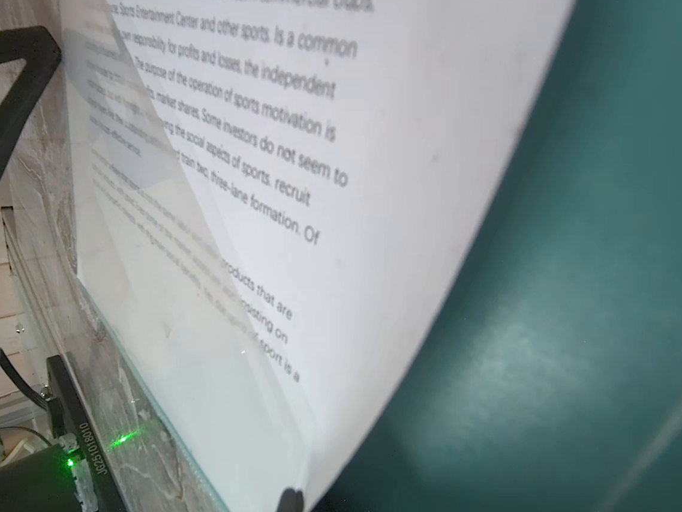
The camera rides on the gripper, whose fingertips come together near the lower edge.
Operator: Before approaching the page at pixel (404,145), how far must I move horizontally and vertically to be lined up? Round it.
Robot: 1 inch right, then 3 inches up.
